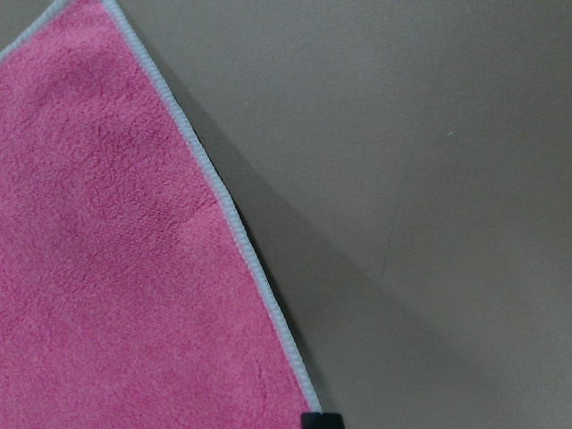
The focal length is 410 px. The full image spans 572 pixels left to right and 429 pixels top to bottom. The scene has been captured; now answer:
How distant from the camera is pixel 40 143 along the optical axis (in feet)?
0.71

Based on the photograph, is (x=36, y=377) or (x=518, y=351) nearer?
(x=518, y=351)

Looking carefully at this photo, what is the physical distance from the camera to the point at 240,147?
198 mm

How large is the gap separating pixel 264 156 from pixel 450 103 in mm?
86

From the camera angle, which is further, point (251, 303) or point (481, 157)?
point (251, 303)

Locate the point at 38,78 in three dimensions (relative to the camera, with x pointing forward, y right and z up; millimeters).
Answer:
(215, -129, 70)

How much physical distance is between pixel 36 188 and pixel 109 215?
0.05 meters

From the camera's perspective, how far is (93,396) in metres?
0.22

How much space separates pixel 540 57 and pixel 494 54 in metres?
0.02

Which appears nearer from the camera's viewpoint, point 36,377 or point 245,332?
point 245,332

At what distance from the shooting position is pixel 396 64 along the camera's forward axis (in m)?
0.18

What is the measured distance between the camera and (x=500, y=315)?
18.1 cm

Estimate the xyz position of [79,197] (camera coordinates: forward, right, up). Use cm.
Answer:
(21.4, -10.7, 0.8)

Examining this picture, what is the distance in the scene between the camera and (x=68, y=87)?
0.21m

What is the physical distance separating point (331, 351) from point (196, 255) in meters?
0.08

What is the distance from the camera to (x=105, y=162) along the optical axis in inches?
8.24

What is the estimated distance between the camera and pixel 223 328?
0.20 metres

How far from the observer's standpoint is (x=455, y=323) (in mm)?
185

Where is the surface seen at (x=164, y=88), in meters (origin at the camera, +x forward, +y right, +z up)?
(0.201, -0.059, 0.061)

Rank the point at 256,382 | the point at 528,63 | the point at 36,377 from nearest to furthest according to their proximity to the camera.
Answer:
the point at 528,63 < the point at 256,382 < the point at 36,377

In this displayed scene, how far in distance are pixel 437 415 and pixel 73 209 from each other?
0.678ft

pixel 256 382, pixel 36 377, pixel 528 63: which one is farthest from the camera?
pixel 36 377

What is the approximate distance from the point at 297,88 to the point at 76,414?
0.21 m
